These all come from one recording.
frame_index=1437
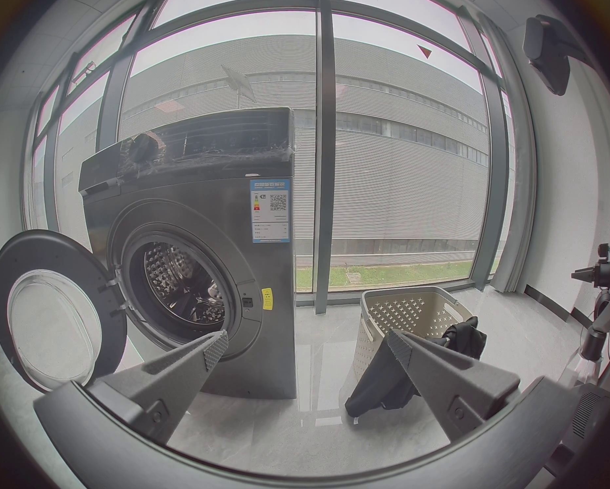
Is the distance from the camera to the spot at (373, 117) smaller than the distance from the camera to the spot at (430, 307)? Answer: Nope.
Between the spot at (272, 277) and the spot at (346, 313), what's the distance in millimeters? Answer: 826 millimetres.
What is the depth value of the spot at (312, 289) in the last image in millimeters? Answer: 1087 millimetres.
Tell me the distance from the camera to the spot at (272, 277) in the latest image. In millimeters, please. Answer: 328 millimetres.
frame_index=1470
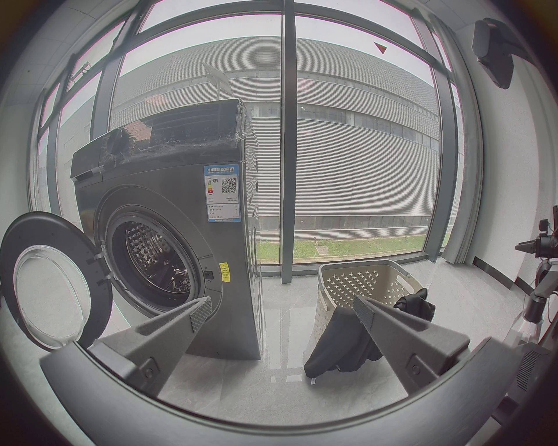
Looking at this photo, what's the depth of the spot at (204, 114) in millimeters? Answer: 225 millimetres.
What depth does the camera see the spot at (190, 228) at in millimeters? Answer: 296 millimetres.
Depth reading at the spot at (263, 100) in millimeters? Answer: 748 millimetres.
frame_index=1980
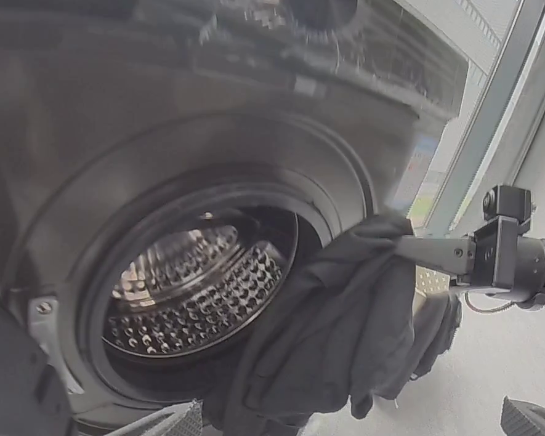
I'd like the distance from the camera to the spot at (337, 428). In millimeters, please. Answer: 709 millimetres.
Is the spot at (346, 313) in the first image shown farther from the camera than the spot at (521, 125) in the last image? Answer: Nope.
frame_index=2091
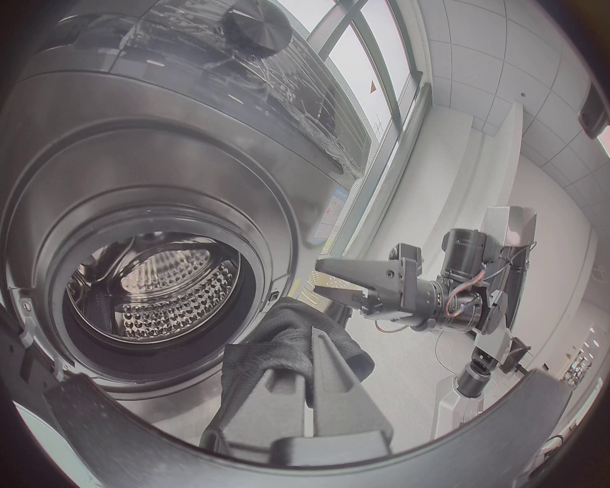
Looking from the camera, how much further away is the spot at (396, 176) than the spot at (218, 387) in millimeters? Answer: 1425 millimetres.
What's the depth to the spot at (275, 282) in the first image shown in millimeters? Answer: 332 millimetres.
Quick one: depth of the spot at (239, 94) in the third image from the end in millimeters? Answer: 725 millimetres.
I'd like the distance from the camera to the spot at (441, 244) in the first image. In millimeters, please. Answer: 1100 millimetres.
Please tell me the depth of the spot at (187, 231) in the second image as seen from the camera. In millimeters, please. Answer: 300 millimetres.
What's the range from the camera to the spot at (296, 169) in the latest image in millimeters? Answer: 195 millimetres.
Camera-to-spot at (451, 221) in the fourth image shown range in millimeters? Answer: 1618 millimetres.
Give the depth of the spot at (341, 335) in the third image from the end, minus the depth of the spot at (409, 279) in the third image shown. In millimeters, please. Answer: 116 millimetres.
